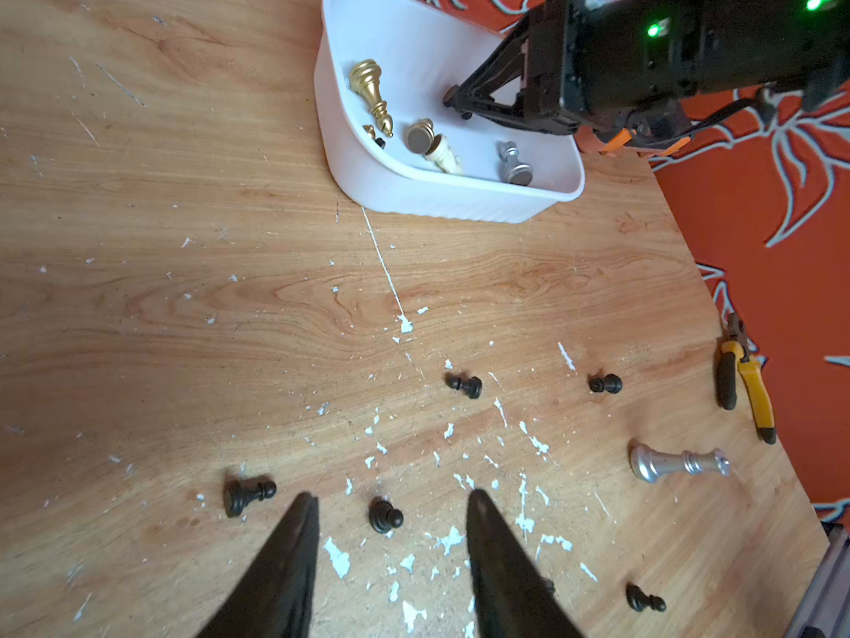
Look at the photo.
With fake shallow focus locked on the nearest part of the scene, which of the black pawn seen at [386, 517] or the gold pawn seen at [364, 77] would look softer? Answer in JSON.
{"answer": "the gold pawn"}
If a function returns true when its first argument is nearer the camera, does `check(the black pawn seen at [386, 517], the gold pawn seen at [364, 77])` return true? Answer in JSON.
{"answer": "yes"}
